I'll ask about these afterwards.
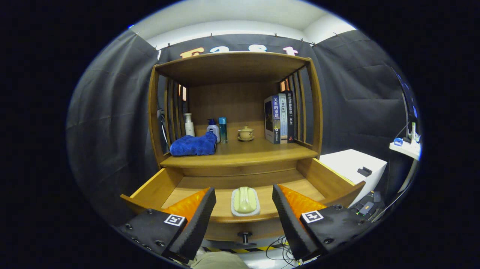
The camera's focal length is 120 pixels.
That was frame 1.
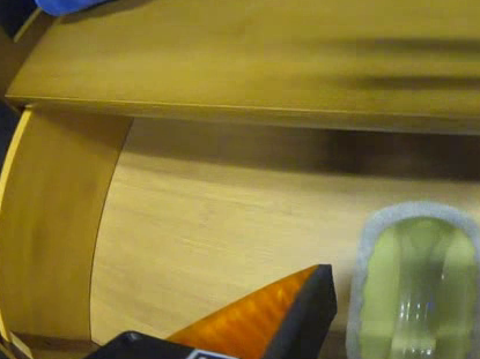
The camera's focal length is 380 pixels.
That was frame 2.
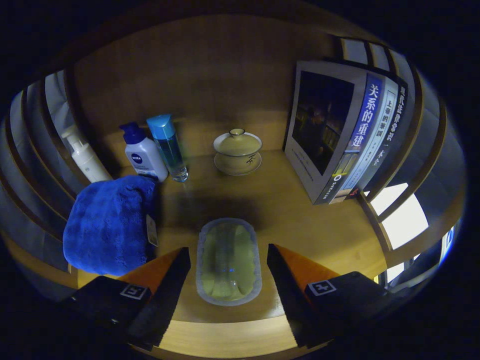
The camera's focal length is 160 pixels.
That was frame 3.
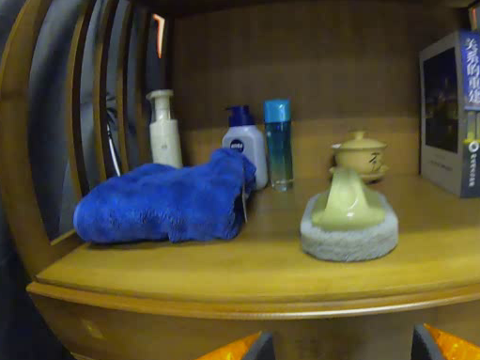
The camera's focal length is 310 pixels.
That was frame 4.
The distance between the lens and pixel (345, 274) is 18 centimetres.
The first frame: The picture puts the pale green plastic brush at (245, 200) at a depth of 29 centimetres.
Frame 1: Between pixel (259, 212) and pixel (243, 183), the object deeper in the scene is pixel (243, 183).
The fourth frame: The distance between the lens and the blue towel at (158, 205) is 27 centimetres.
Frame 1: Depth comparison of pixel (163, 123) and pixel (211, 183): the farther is pixel (163, 123).
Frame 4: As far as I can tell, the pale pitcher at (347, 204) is 21 centimetres from the camera.
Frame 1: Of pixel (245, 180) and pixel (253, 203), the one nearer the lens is pixel (253, 203).
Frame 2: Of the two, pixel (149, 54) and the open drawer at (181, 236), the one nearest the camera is pixel (149, 54).
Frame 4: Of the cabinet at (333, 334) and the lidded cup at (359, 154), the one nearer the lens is the cabinet.
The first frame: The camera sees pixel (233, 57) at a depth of 32 centimetres.
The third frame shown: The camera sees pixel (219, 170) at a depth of 33 centimetres.
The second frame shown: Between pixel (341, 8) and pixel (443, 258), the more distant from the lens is pixel (443, 258).
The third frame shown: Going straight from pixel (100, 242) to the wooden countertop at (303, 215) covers 31 centimetres.
